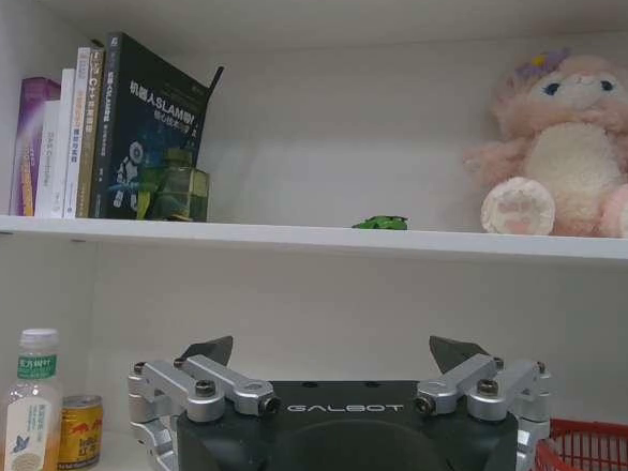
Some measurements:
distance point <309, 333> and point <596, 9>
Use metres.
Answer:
Straight line: 0.595 metres.
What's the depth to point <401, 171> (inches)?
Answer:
Roughly 25.3 inches from the viewpoint.
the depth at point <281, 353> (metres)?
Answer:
Close to 0.656 metres.
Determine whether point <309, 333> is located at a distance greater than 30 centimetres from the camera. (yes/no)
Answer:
yes
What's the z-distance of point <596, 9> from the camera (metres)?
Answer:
Somewhere near 0.557 metres.
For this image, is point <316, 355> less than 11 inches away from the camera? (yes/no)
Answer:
no
